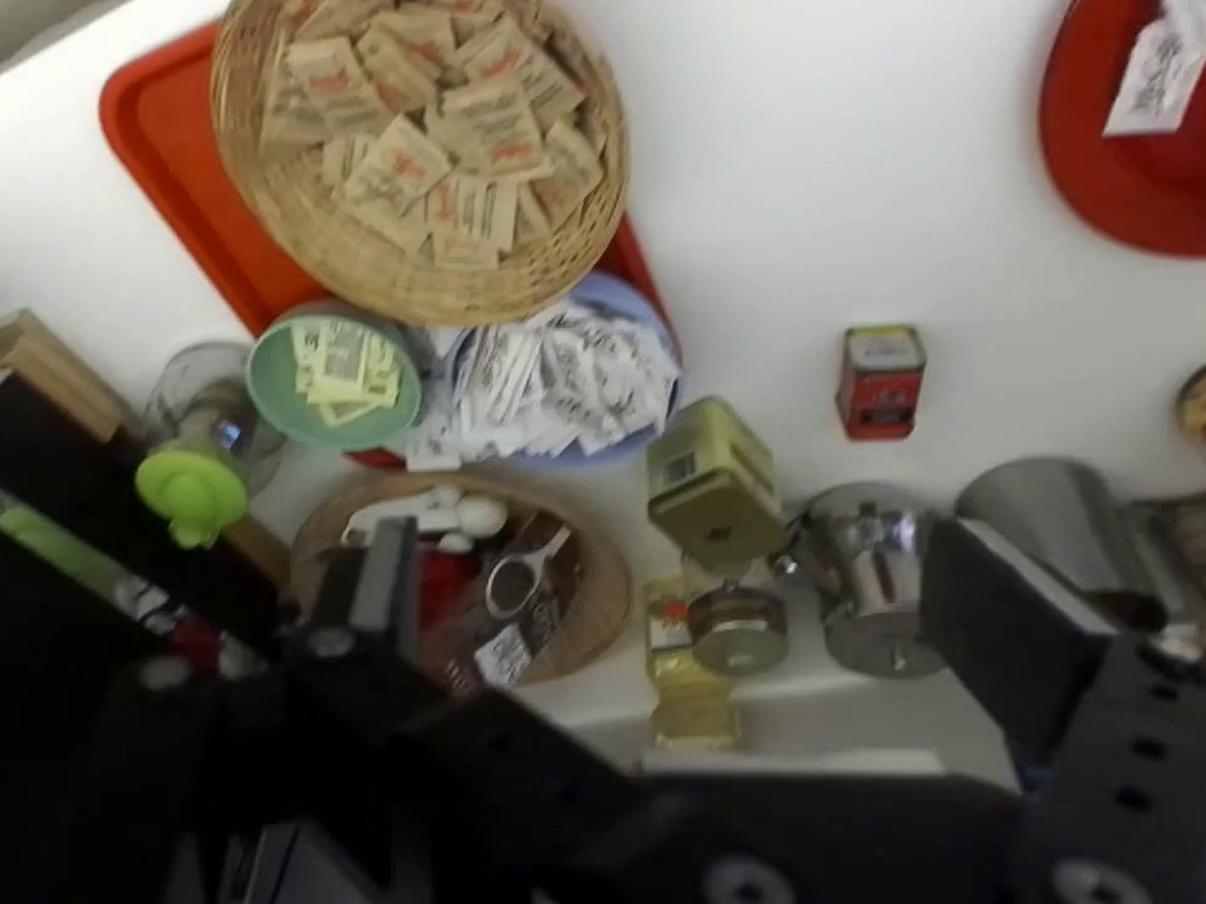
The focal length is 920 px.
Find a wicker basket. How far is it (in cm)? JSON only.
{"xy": [427, 270], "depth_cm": 58.5}
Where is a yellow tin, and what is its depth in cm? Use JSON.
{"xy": [717, 491], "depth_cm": 62.8}
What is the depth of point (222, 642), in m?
0.745
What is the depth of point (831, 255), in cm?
59.7
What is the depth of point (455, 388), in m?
0.631
